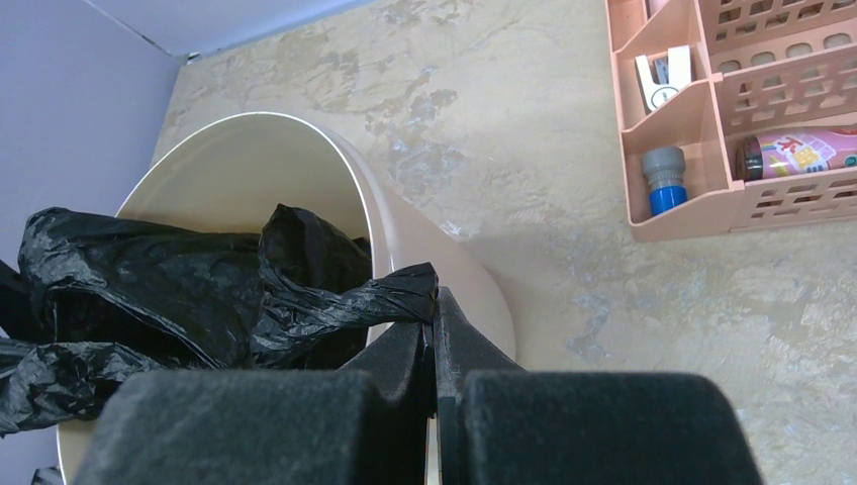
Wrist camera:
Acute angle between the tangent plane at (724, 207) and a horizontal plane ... 90°
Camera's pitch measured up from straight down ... 33°
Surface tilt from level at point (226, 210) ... 73°
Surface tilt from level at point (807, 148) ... 7°
